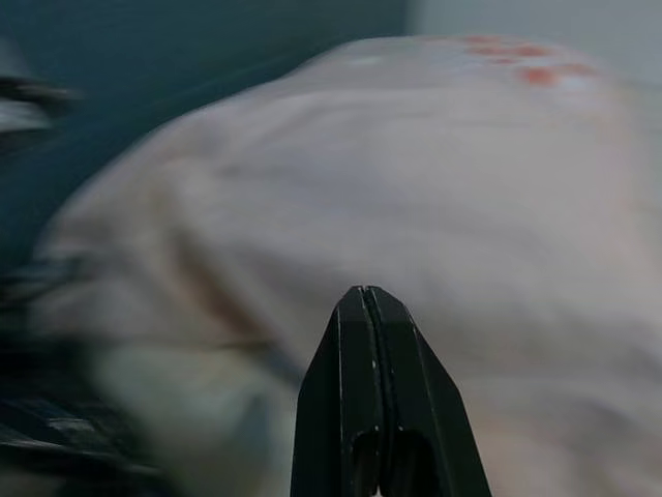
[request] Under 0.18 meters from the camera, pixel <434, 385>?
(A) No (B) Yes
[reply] B
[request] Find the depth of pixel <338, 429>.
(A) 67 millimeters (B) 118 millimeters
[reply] A
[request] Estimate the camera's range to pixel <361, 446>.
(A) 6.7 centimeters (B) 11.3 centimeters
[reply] A
